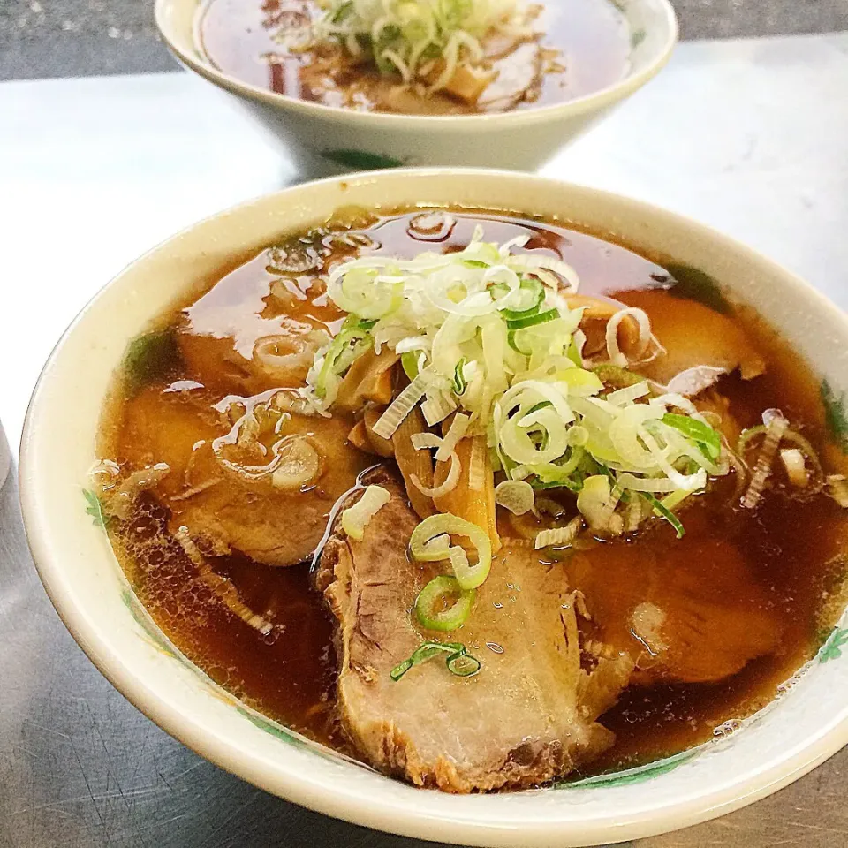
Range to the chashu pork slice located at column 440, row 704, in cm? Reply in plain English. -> Along the camera's viewing axis, the chashu pork slice located at column 440, row 704 is 27.6 cm out.
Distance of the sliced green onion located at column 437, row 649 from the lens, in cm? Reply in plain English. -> From where the picture was taken, the sliced green onion located at column 437, row 649 is about 28.3 cm away.
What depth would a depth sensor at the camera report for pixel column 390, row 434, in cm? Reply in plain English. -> Looking through the camera, pixel column 390, row 434 is about 31.2 cm away.
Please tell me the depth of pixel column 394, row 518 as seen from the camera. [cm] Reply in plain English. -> Pixel column 394, row 518 is at a depth of 30.5 cm.
